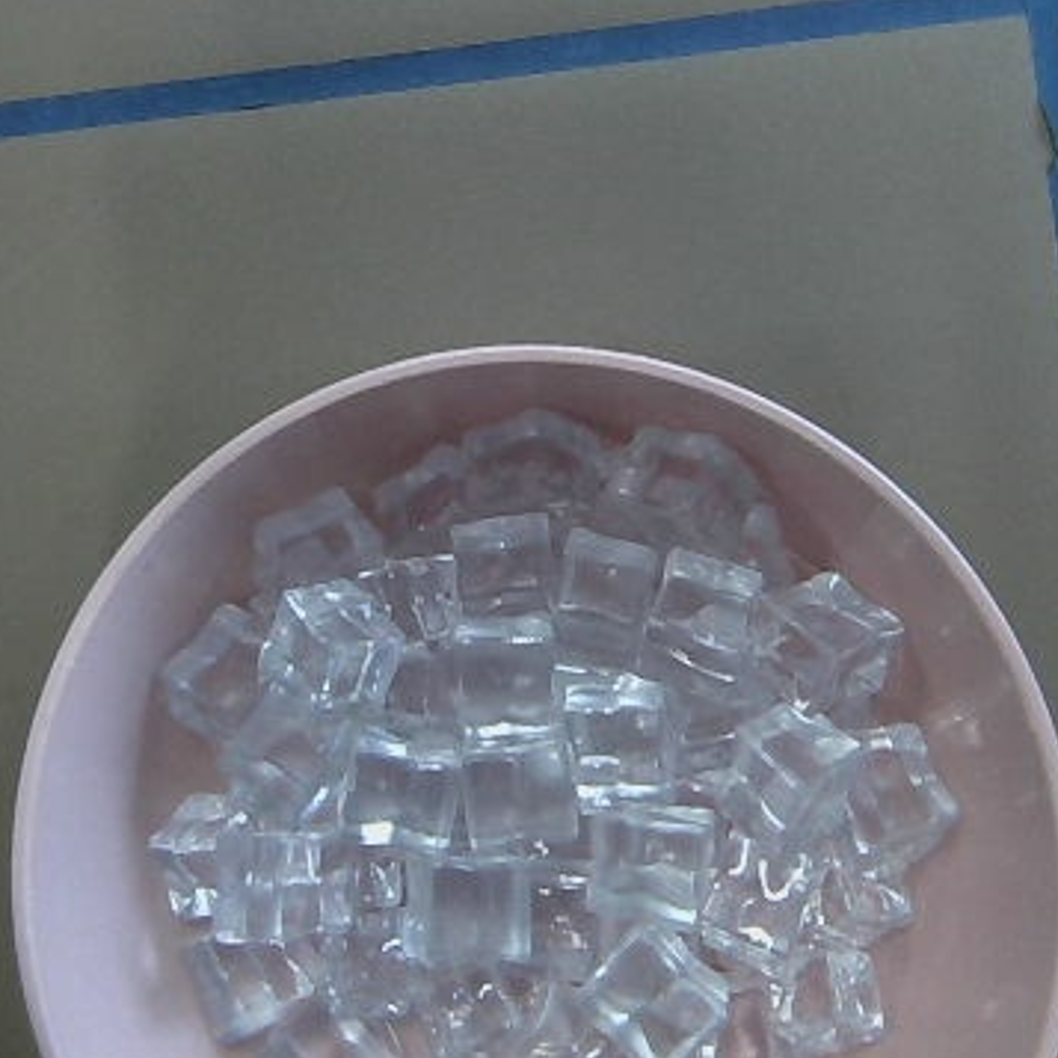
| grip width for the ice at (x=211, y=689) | 2.1 centimeters |
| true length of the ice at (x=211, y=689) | 3.0 centimeters |
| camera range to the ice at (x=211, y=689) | 31.4 centimeters |
